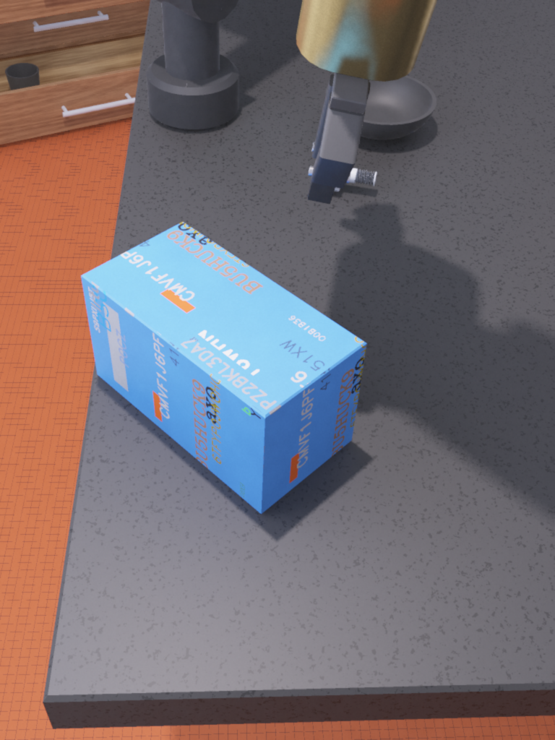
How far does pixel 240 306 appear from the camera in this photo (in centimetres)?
39.4

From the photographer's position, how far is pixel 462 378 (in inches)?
18.26

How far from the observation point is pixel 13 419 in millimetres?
1327

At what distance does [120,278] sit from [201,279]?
0.127 ft

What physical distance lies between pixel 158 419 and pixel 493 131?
38.0cm

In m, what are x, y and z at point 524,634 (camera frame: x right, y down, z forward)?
(0.104, 0.112, 0.359)

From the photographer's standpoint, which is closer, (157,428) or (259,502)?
(259,502)

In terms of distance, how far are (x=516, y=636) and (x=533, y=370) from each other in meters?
0.164

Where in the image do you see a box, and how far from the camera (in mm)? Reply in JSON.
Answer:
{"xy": [225, 361], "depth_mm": 368}

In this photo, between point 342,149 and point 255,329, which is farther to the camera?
point 255,329

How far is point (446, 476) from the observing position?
41.6cm

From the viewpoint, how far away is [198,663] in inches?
13.58

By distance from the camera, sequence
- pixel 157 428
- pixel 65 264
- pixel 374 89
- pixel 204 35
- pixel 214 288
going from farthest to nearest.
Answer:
pixel 65 264
pixel 374 89
pixel 204 35
pixel 157 428
pixel 214 288

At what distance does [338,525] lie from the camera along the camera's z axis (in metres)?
0.394

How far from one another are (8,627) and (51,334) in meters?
0.545

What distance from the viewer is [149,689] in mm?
337

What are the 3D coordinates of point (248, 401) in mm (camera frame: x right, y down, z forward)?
(-12, 13, 352)

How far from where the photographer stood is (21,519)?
3.934 ft
